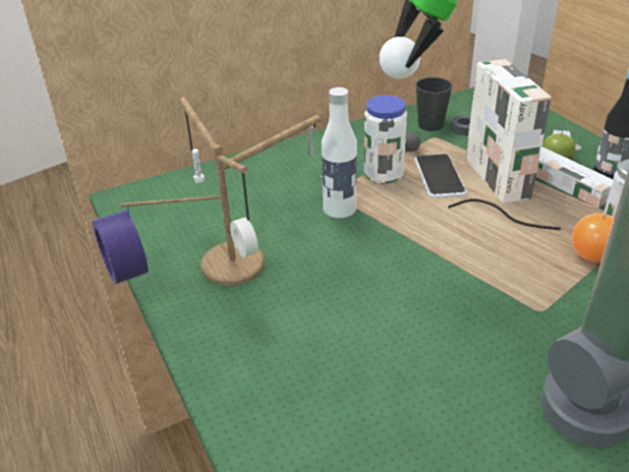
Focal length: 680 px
From this vantage point, how far off is the box near <573, 178>? Tell me briefly.
4.1 feet or so.

the depth at the spot at <616, 234>? Tell me briefly.
2.3 feet from the camera.

Tell me the distance from the camera to the ball near <397, 58>. Answer in a sentence.
Its depth is about 3.1 feet.

I want the one farther from the camera, the spot at <465, 202> or the spot at <185, 100>. Answer in a sentence.
That's the spot at <465, 202>.

Say how far the box near <573, 178> is from the ball near <397, 58>. Answer in a sentence.
They're about 1.6 feet apart.

Which is closest to the camera between the spot at <553, 141> and the spot at <18, 206>? Answer in a sentence.
The spot at <553, 141> is the nearer one.

Between the spot at <616, 234> and the spot at <553, 141>, what's the distance? Tell me briefly.
2.2 feet or so.

If I'm looking through this camera, how far away is the spot at <409, 137>? Answer in a sentence.
I'd say 4.5 feet.

